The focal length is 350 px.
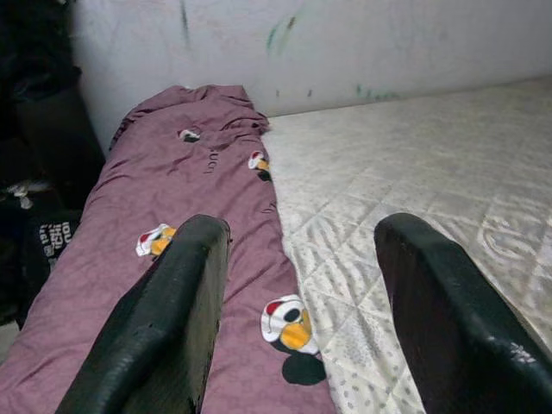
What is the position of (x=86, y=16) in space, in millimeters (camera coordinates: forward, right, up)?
(1061, -580, 569)

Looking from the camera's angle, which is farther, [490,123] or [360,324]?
[490,123]

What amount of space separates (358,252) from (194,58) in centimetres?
89.7

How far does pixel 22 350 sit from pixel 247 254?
1.148 ft

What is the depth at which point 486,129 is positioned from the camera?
0.989 meters

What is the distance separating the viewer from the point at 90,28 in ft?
3.533

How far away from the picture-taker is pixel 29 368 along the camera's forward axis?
18.21 inches

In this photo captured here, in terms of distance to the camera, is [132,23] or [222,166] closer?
[222,166]

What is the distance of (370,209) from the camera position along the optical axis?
0.716 metres

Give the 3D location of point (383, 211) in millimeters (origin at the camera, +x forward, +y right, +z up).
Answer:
(701, 213, -16)

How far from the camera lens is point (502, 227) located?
625 mm

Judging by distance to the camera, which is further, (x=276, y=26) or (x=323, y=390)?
(x=276, y=26)

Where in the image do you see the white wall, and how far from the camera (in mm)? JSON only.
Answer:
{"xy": [301, 42], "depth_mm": 1184}

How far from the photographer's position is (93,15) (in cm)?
106.3

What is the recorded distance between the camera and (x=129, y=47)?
3.673 ft

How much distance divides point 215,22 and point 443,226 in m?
0.933

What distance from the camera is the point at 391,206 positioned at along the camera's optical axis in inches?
28.21

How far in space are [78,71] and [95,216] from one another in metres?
0.503
